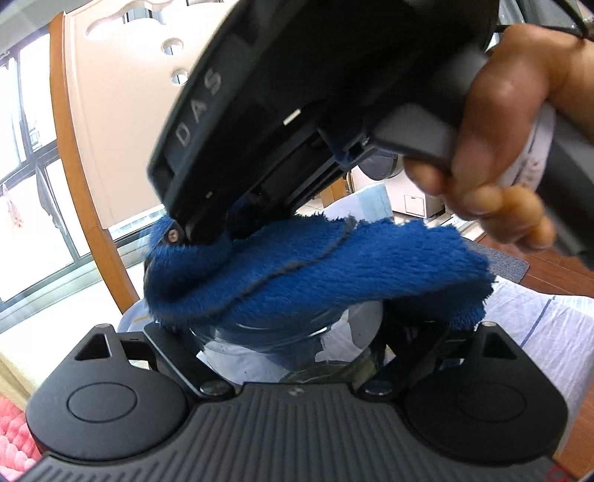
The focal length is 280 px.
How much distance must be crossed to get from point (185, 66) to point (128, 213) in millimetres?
217

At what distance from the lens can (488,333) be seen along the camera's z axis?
0.07m

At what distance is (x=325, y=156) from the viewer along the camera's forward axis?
4.77 inches

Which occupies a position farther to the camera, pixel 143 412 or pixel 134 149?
pixel 134 149

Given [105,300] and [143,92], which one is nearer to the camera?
[143,92]

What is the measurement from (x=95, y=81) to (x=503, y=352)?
0.46 metres

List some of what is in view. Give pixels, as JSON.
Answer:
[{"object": "glass jar", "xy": [282, 345]}]

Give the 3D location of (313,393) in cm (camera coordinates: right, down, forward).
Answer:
(0.4, 3.7, 6.0)

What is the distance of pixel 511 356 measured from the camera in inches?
2.45

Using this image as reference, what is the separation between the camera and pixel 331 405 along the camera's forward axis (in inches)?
2.19

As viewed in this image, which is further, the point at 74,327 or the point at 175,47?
the point at 74,327

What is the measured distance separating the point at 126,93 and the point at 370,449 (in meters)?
0.41

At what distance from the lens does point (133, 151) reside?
0.30 meters

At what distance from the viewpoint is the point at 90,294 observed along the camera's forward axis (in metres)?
1.72

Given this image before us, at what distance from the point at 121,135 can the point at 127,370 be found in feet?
1.12

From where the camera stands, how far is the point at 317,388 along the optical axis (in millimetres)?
63

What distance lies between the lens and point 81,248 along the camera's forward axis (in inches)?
73.09

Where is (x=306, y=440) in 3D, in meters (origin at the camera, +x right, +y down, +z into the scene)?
(0.002, 0.039, 0.045)
